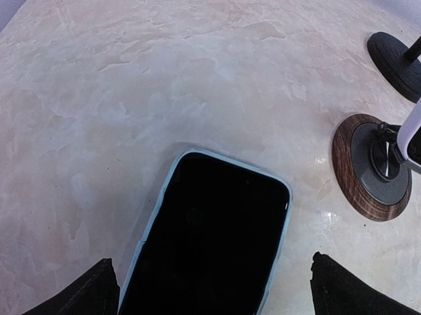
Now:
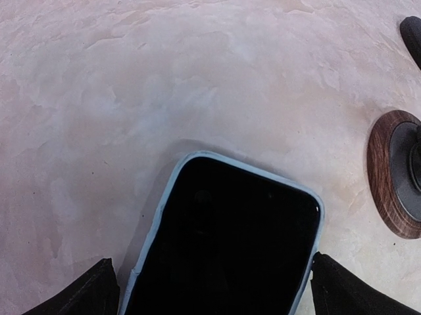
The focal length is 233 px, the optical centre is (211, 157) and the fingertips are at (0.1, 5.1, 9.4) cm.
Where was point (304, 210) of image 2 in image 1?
[275, 194]
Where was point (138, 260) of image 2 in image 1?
[144, 232]
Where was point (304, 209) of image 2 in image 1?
[276, 192]
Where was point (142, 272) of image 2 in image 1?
[147, 241]
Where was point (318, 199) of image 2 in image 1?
[286, 184]
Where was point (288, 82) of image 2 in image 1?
[262, 96]
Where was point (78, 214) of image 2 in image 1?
[95, 201]
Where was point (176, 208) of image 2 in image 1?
[175, 190]
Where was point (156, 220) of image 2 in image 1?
[160, 199]
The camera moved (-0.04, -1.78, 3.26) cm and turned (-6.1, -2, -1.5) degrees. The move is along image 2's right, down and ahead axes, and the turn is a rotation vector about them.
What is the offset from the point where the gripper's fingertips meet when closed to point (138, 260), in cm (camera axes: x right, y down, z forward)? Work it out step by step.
In image 1: (144, 232)
Lens distortion: too large to triangulate
Depth by eye ≈ 9.1 cm
Right of the camera ≈ -3.2 cm
Down from the camera ≈ 4.5 cm
Offset = (right, down, depth) − fingertips = (-3.2, 4.5, 9.1) − (0.1, 5.1, 9.4) = (-3.3, -0.6, -0.3) cm
Would closing now pinch that exact spot? maybe
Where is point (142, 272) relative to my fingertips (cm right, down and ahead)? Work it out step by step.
In image 1: (147, 241)
Lens distortion: too large to triangulate
Depth by eye ≈ 8.8 cm
Right of the camera ≈ -3.0 cm
Down from the camera ≈ 4.9 cm
Offset = (right, down, depth) − fingertips = (-3.0, 4.9, 8.8) − (0.1, 5.1, 9.4) = (-3.1, -0.2, -0.6) cm
Would closing now pinch that exact spot? maybe
